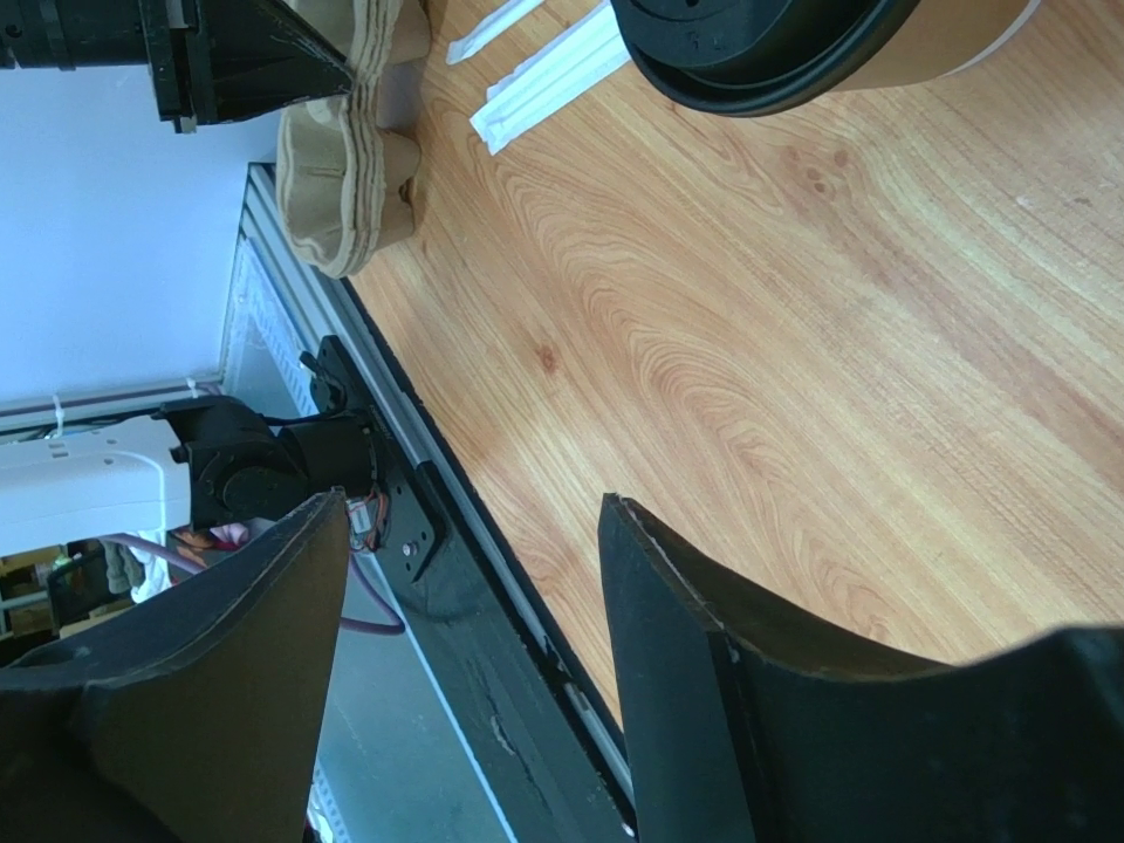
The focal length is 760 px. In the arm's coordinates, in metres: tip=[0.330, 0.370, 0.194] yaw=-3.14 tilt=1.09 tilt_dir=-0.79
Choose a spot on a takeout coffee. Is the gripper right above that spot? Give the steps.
Takeout coffee: at (762, 48)
Going straight down, the gripper lands at: (902, 402)
Gap right in the image ≈ 0.011 m, after correcting for the viewing angle (in raw pixels, the point is left of the landing spot)
Gap up in the image ≈ 0.093 m
Image right, in the arm's axes = (cos(yaw), sin(yaw)) = (cos(-3.14), sin(-3.14)) = (-1.000, -0.002)
Image up, in the arm's axes = (-sin(yaw), cos(yaw)) = (0.002, -1.000)
Move = gap right * image right + gap up * image up = 0.011 * (-1.000, -0.002) + 0.093 * (0.002, -1.000) = (-0.011, -0.093) m
Goal = tip + move = (0.330, 0.370) + (-0.011, -0.093) = (0.319, 0.277) m
Distance to move = sqrt((-0.011)^2 + (-0.093)^2) = 0.094 m
Lined up (within 0.02 m)? 0.094 >= 0.02, so no
